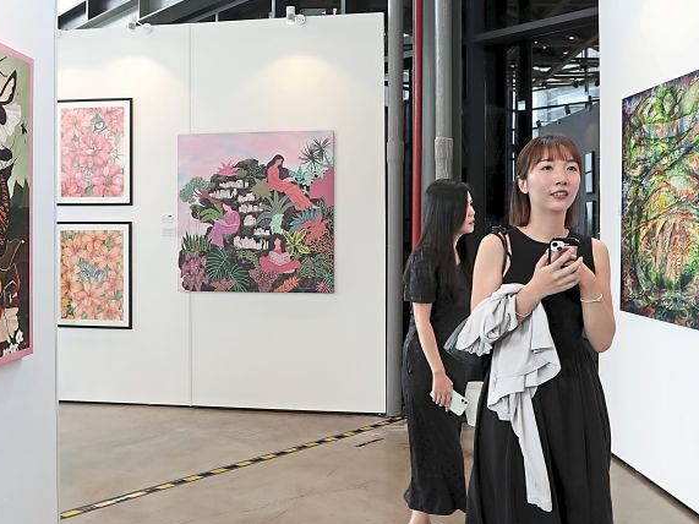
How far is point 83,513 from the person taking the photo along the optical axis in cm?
406

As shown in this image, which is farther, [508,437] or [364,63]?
[364,63]

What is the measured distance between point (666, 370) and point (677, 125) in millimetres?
1344

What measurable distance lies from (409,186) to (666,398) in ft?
9.01

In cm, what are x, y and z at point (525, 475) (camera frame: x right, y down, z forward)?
(54, 65, 238)

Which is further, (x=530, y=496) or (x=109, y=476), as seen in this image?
(x=109, y=476)

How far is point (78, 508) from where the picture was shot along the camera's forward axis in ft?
13.5

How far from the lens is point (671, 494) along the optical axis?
4275 mm

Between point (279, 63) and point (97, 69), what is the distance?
1.66 meters

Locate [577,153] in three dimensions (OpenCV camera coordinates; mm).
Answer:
(742, -359, 2497)

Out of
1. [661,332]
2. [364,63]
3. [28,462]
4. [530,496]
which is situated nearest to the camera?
[530,496]

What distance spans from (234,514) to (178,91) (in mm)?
3773

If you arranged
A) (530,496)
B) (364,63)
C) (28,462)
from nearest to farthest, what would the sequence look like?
(530,496) < (28,462) < (364,63)

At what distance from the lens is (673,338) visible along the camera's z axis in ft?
13.9

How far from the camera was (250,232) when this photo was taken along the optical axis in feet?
20.6

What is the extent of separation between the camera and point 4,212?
3.12 metres

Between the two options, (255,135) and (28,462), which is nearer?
(28,462)

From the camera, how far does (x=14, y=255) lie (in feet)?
10.5

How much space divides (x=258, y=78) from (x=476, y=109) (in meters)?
1.88

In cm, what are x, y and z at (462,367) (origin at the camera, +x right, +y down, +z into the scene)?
(46, 43, 317)

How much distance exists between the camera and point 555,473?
2416 millimetres

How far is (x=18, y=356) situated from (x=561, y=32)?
4.62 meters

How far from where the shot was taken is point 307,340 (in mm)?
6325
